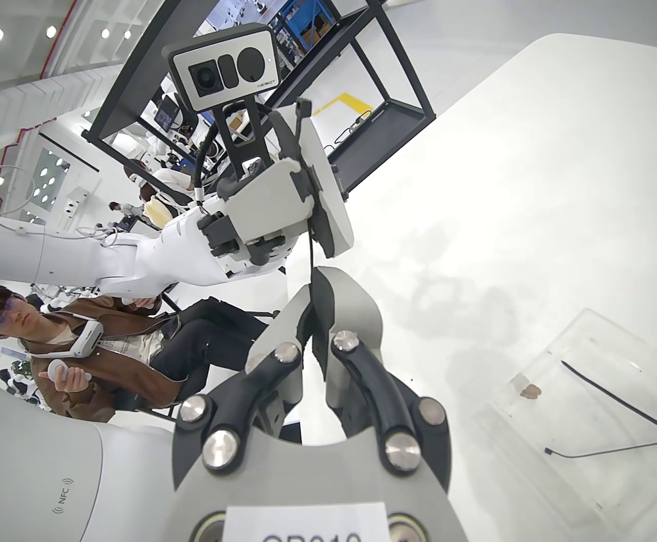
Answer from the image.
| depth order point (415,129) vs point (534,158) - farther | point (415,129) |
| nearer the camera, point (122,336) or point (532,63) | point (532,63) |
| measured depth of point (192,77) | 14.5 centimetres |
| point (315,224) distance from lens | 15.1 centimetres |
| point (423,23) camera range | 219.0 centimetres |
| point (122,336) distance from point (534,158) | 137.4 centimetres |
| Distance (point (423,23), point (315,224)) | 332.1 centimetres |
